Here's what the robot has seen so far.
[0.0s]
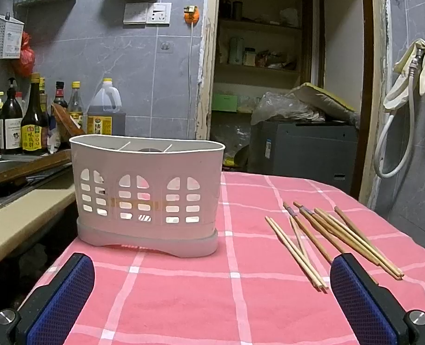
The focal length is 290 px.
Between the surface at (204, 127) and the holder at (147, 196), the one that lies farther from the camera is the surface at (204, 127).
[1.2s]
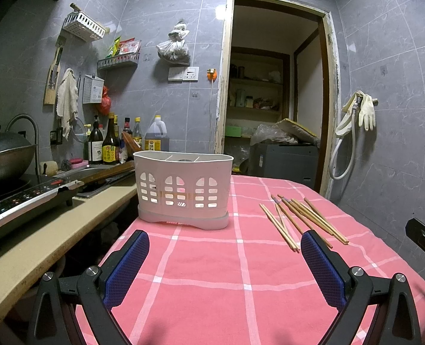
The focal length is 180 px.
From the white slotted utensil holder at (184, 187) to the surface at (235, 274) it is 16.4 cm.
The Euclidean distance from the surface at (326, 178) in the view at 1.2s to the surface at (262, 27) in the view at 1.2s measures 184.4 cm.
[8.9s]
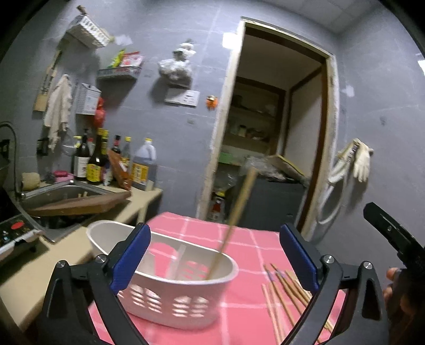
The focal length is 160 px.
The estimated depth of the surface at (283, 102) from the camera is 191.4 cm.
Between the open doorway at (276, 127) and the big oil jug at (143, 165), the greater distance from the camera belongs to the open doorway.
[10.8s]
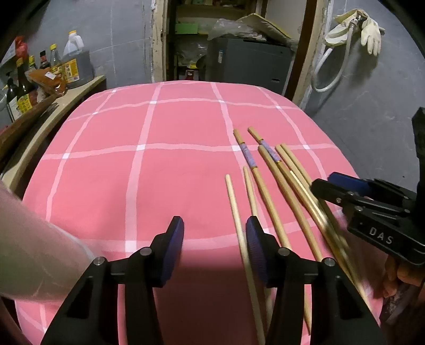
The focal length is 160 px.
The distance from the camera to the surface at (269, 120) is 22.7 cm.
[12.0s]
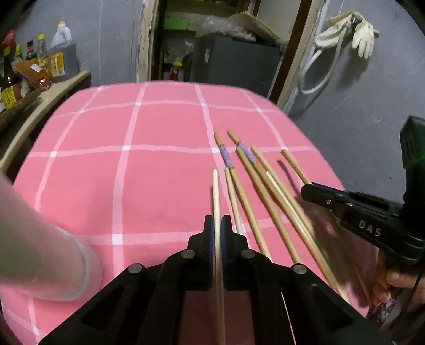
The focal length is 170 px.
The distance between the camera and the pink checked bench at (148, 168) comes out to 16.5 cm.
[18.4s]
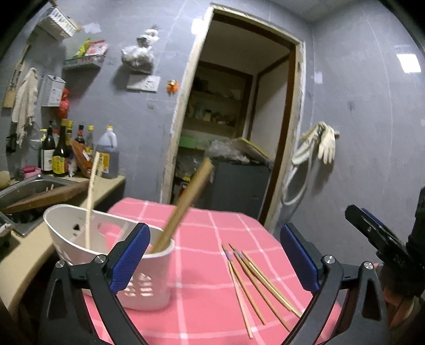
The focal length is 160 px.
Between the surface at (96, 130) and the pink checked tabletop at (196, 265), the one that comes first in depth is the pink checked tabletop at (196, 265).
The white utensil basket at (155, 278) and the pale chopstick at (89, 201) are 13.7 cm apart.
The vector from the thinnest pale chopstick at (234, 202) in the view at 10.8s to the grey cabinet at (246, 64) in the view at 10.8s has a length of 104.5 cm.
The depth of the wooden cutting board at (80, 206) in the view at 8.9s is 30.6 cm.
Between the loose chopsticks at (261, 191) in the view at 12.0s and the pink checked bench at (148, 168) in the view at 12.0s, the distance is 12.0 cm.
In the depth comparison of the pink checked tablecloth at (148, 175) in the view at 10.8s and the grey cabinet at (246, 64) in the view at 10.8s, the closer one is the pink checked tablecloth.
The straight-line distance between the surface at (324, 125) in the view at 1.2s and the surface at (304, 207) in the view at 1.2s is 89.1 cm.
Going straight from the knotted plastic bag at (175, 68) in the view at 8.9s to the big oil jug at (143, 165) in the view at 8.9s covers 51.6 cm.
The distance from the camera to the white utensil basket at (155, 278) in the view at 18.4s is 15.9 cm.
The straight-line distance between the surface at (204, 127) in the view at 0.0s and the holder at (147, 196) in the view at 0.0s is 72.9 cm.
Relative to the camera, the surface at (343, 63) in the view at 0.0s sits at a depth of 163.5 cm.
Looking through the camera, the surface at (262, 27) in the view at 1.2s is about 158.5 cm away.
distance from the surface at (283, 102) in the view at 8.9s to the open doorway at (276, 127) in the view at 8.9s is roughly 39.8 cm
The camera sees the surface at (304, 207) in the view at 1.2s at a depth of 41.5 cm.
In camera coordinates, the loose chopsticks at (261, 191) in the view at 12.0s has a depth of 17.2 cm.
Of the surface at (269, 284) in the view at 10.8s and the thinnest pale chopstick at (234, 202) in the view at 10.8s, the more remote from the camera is the thinnest pale chopstick at (234, 202) in the view at 10.8s.
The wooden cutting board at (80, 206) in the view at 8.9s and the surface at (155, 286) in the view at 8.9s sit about 33.0 cm from each other.
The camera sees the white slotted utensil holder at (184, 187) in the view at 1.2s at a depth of 30.7 cm.
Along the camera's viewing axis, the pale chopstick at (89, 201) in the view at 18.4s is 17.8 cm out.
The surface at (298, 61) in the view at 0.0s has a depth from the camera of 216.4 cm.
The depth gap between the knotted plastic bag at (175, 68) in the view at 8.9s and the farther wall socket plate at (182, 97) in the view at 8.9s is 10.6 cm.
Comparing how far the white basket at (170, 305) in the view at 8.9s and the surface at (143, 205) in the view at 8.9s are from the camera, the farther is the surface at (143, 205) in the view at 8.9s.
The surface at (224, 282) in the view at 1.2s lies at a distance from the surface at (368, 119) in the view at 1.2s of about 98.6 cm.
